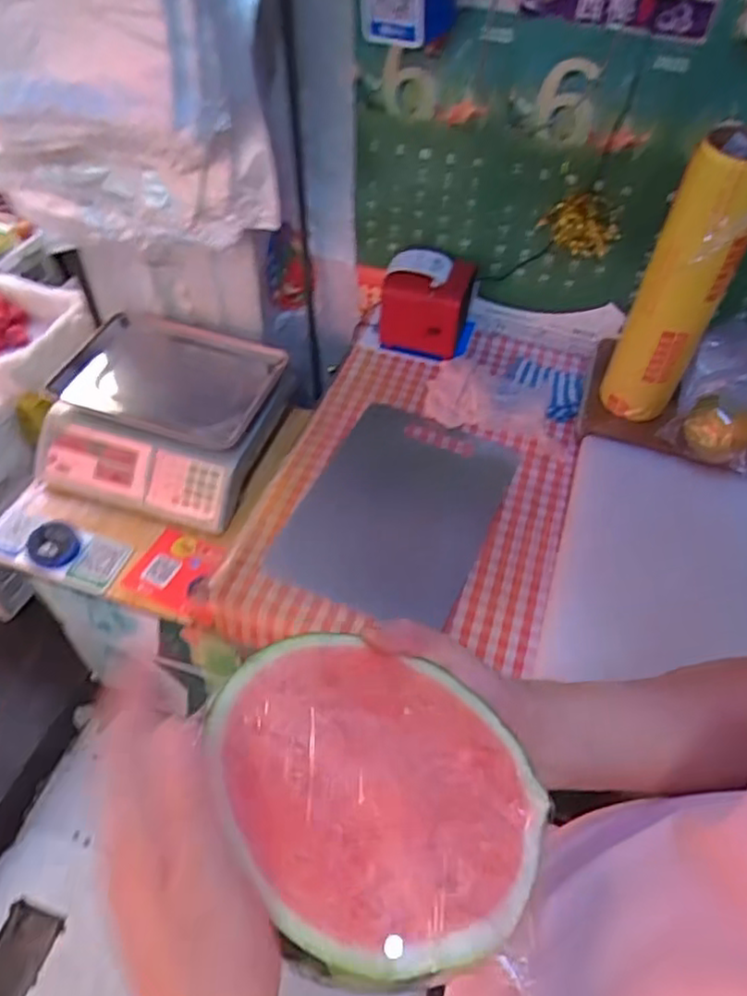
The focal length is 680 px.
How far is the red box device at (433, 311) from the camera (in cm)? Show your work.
Endpoints: (436, 249), (413, 354)
True size ≈ 16.7 cm
Size in the image = √((436 - 413)² + (354 - 249)²) = 107 px
Distance from the camera = focal length × true size / size in the image = 680 × 16.7 / 107 = 106.1 cm
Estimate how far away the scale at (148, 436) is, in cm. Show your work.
Endpoints: (47, 384), (265, 446)
True size ≈ 37.4 cm
Size in the image = √((265 - 47)² + (446 - 384)²) = 227 px
Distance from the camera = focal length × true size / size in the image = 680 × 37.4 / 227 = 112.0 cm
